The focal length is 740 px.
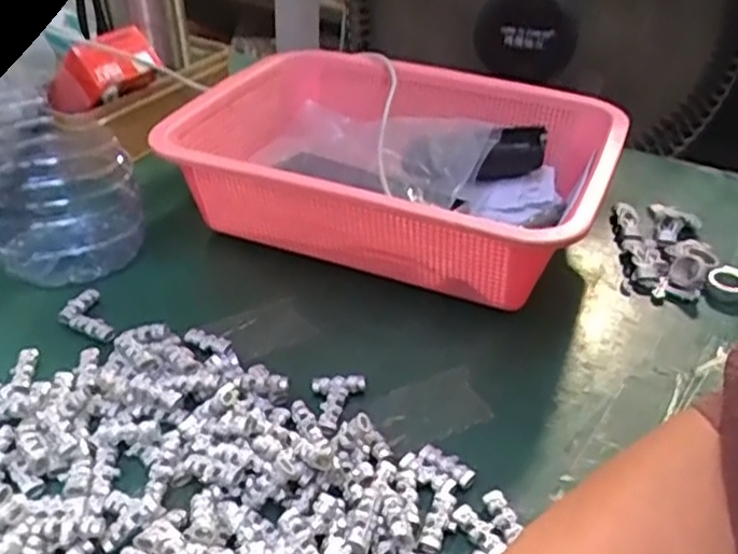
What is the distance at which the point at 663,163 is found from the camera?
63.5 cm

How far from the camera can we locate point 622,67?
723mm

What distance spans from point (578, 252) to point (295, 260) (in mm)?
206

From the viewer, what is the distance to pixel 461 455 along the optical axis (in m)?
0.378

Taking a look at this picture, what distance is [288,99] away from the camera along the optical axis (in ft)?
2.042

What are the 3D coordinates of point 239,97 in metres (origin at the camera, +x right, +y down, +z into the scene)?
(-0.100, -0.139, 0.569)

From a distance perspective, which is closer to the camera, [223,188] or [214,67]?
[223,188]

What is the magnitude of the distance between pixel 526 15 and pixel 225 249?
345mm

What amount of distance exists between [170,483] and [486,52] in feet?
1.580

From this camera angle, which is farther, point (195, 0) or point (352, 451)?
point (195, 0)

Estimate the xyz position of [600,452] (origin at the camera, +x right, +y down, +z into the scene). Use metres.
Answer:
(0.122, 0.093, 0.389)

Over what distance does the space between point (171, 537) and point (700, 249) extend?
399 mm

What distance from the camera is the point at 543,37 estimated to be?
2.094 feet

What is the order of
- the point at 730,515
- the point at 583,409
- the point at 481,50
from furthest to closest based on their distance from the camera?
1. the point at 481,50
2. the point at 583,409
3. the point at 730,515

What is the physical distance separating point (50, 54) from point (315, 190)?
0.911 feet

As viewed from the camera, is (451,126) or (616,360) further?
(451,126)

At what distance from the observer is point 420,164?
529 mm

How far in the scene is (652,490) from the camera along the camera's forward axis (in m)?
0.273

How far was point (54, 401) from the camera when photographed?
15.48 inches

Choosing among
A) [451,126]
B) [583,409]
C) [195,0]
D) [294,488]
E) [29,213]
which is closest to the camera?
[294,488]

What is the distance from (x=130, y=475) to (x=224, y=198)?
0.203 meters

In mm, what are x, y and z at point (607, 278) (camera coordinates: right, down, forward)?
(165, 1, 509)

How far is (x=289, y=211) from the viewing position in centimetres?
48.2
